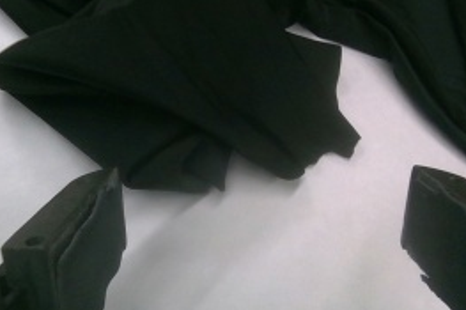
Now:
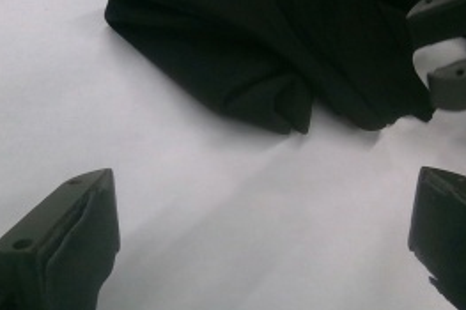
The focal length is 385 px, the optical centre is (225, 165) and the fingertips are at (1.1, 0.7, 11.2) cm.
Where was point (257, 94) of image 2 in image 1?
[166, 160]
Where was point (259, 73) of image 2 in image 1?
[165, 138]
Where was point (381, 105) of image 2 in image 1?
[301, 148]
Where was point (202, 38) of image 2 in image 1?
[107, 99]
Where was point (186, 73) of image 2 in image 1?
[91, 139]
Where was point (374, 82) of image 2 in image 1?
[293, 127]
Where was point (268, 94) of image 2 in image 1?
[177, 159]
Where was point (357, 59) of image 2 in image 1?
[272, 106]
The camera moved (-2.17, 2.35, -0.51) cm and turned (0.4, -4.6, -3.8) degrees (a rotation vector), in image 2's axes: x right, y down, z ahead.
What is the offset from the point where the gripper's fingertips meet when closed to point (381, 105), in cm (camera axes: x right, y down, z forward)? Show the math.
Same point in image 1: (301, 148)
Lens distortion: small
With the camera's turn undone = (301, 148) rotated by (-0.4, 4.6, 3.8) degrees = (335, 157)
Disparity in y = 157 - 105 = 52 px
Pixels from centre = 157 - 165 = -8 px
Depth = (focal length * move down - pixels from centre * move ahead) / disparity = (385 * 2.35 - (-8) * (-0.51)) / 52 = (904.75 - 4.08) / 52 = 900.67 / 52 = 17.3 cm
Right of the camera = (x - centre x) * depth / focal length = (381 - 225) * 17.3 / 385 = 7.0 cm
Down from the camera = (y - centre y) * depth / focal length = (105 - 165) * 17.3 / 385 = -2.7 cm
Offset = (right, down, depth) - fingertips = (7.0, -2.7, 17.3) - (1.1, 0.7, 11.2) = (5.9, -3.4, 6.1) cm
Would closing now pinch that exact spot? no
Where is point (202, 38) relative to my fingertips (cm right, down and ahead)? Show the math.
Same point in image 1: (107, 99)
Lens distortion: small
With the camera's turn undone = (107, 99) rotated by (-0.4, 4.6, 3.8) degrees = (145, 97)
Disparity in y = 97 - 38 = 59 px
Pixels from centre = 97 - 165 = -68 px
Depth = (focal length * move down - pixels from centre * move ahead) / disparity = (385 * 2.35 - (-68) * (-0.51)) / 59 = (904.75 - 34.68) / 59 = 870.07 / 59 = 14.7 cm
Right of the camera = (x - centre x) * depth / focal length = (202 - 225) * 14.7 / 385 = -0.9 cm
Down from the camera = (y - centre y) * depth / focal length = (38 - 165) * 14.7 / 385 = -4.8 cm
Offset = (right, down, depth) - fingertips = (-0.9, -4.8, 14.7) - (1.1, 0.7, 11.2) = (-2.0, -5.5, 3.5) cm
Would closing now pinch that exact spot? no
